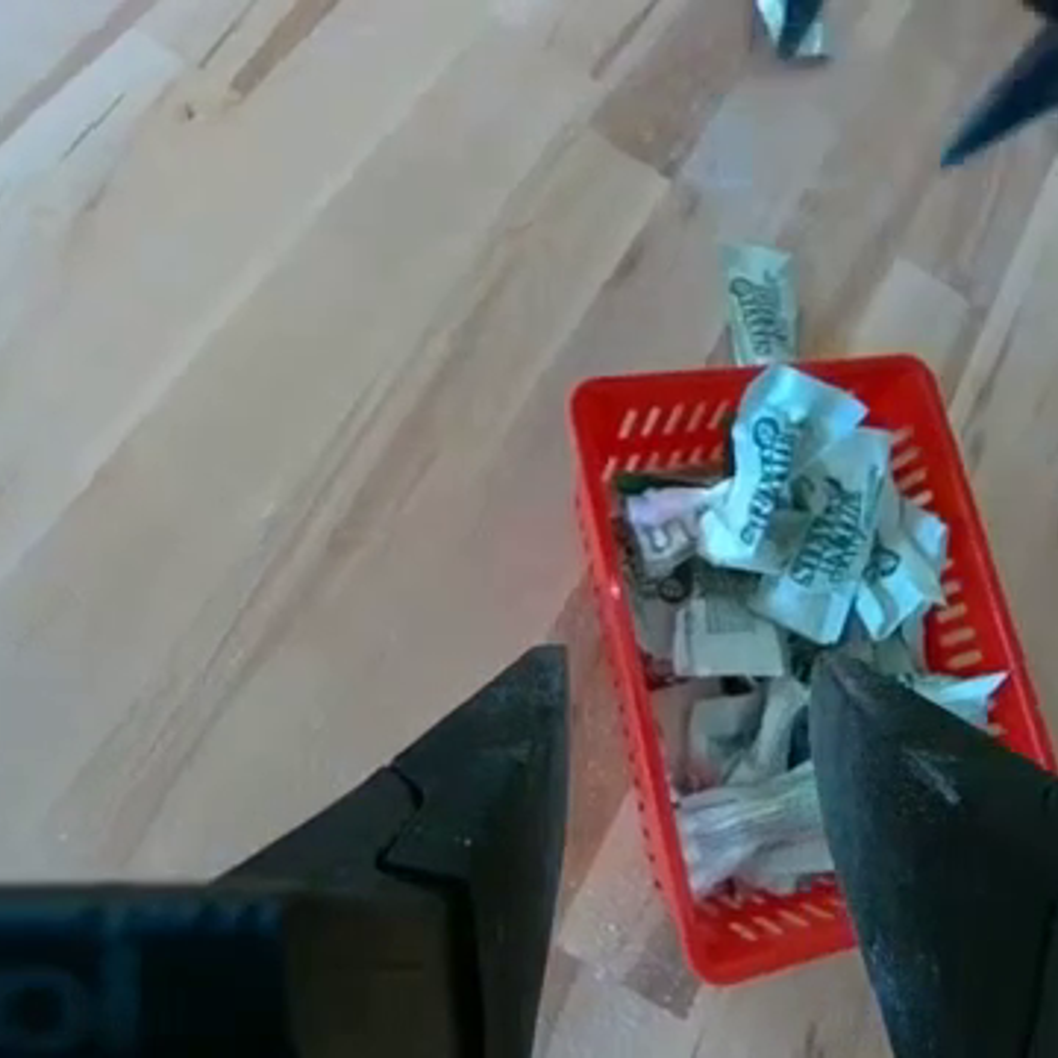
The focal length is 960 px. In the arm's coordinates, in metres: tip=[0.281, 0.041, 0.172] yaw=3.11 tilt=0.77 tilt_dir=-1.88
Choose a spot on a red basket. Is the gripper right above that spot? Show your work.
Red basket: pixel (648, 415)
Spot straight below the gripper: (495, 836)
Error right in the picture ≈ 0.031 m
Error up in the picture ≈ 0.111 m
Picture right, in the arm's axes = (cos(yaw), sin(yaw)) = (cos(3.11), sin(3.11)) = (-1.000, 0.032)
Picture up, in the arm's axes = (-sin(yaw), cos(yaw)) = (-0.032, -1.000)
Move = error right * picture right + error up * picture up = 0.031 * (-1.000, 0.032) + 0.111 * (-0.032, -1.000) = (-0.035, -0.110) m
Target = tip + move = (0.281, 0.041) + (-0.035, -0.110) = (0.246, -0.069) m
Length of the move = sqrt((-0.035)^2 + (-0.110)^2) = 0.115 m
Lined up (within 0.02 m)? 0.115 >= 0.02, so no
